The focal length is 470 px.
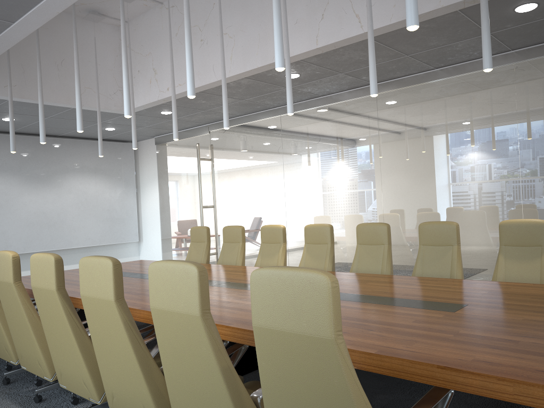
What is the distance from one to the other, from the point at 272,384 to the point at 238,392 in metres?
0.37

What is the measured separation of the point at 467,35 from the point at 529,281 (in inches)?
112

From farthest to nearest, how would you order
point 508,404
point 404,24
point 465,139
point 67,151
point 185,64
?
point 67,151 → point 185,64 → point 465,139 → point 404,24 → point 508,404

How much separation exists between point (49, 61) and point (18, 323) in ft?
15.9

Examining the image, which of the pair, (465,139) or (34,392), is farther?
(465,139)

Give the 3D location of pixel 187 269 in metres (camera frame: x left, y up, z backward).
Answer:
(0.42, -0.33, -2.36)

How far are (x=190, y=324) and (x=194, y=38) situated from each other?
5.61 metres

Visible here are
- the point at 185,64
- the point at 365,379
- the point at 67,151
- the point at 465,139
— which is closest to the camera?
the point at 365,379

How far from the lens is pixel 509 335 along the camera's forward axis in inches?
100

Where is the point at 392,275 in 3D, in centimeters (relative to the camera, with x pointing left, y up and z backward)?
(-122, -73, -476)

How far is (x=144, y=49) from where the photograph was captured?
25.8 feet

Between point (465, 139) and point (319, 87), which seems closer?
point (465, 139)

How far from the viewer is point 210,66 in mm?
6788

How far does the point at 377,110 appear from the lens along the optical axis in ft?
24.4

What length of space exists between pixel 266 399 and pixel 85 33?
752 cm

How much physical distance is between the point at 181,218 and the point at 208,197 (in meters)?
1.08

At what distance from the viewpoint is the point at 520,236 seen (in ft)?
15.0

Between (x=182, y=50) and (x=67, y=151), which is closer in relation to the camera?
(x=182, y=50)

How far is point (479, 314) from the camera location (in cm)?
304

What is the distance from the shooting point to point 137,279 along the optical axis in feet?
18.2

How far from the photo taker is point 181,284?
2.39 metres

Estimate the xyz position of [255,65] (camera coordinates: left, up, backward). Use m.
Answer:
(0.22, 1.83, -6.20)

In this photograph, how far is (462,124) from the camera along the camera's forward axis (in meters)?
6.57
